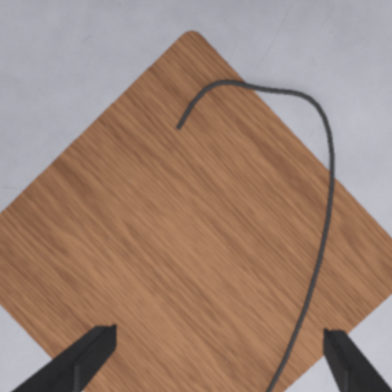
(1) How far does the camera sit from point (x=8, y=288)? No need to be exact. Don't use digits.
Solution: forty-two centimetres
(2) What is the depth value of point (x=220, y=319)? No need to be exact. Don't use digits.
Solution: thirty-nine centimetres
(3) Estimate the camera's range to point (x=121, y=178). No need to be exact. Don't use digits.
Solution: forty centimetres
